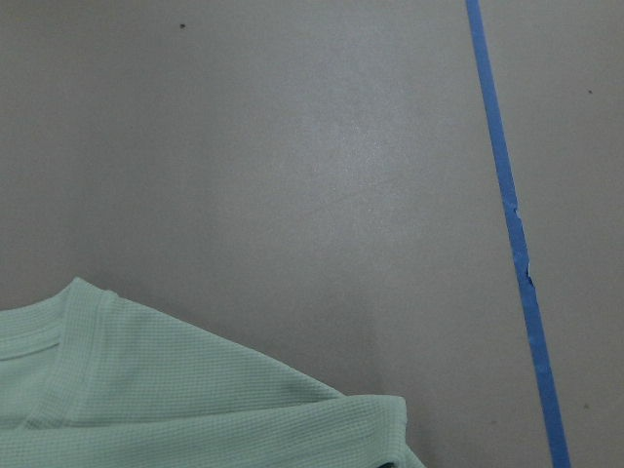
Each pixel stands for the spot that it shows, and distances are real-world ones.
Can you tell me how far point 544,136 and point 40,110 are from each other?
337 mm

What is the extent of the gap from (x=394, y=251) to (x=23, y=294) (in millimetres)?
216

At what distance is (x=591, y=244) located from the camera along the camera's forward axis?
0.286 m

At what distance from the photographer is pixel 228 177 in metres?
0.285

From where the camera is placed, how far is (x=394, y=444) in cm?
23.2

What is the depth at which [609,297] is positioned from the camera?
27.5 cm

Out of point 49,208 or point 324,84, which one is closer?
point 49,208

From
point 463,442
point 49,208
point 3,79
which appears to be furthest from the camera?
point 3,79

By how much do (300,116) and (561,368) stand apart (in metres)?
0.222

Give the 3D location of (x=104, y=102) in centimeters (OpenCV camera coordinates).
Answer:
(-13.7, -8.6, 29.7)

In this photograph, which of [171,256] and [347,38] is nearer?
[171,256]

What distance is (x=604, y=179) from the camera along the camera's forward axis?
30.2 cm

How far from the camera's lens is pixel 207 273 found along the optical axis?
10.37 inches

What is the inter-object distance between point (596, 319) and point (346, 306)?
15.1 centimetres

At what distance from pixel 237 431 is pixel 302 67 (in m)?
0.236

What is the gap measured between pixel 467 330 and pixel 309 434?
0.108m

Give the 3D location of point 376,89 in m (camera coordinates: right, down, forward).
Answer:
(0.044, -0.100, 0.314)

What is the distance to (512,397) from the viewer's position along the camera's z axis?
0.253 metres

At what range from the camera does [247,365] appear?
246 mm

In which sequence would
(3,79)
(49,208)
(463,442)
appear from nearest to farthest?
(463,442) < (49,208) < (3,79)

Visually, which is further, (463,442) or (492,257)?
(492,257)

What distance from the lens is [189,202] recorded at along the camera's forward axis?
278mm

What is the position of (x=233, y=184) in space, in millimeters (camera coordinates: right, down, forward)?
(-50, -30, 283)
